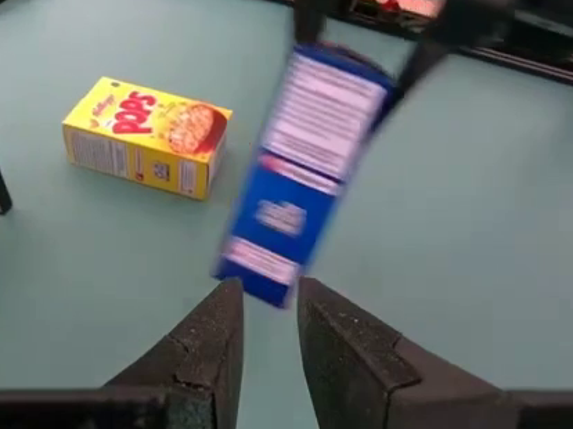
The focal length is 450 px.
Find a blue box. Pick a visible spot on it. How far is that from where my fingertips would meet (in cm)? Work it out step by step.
Where the fingertips would meet: pixel (272, 297), depth ≈ 11.0 cm
Blue box: pixel (332, 96), depth ≈ 18.5 cm
Ahead = object depth - fingertip depth = 18.5 - 11.0 = 7.5 cm
Right of the fingertips ≈ 3.2 cm
Down from the fingertips ≈ -7.0 cm
Straight-line distance = √(ahead² + right² + down²) = √(7.5² + 3.2² + (-7.0)²) = 10.7 cm
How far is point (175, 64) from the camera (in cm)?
49.2
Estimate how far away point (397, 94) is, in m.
0.212
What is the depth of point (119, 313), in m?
0.297
